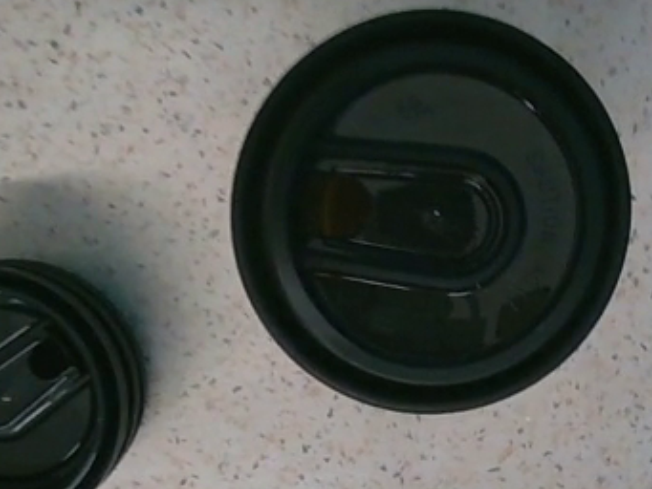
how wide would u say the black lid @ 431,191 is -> About 8.6 cm.
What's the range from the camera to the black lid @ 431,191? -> About 15.6 cm.
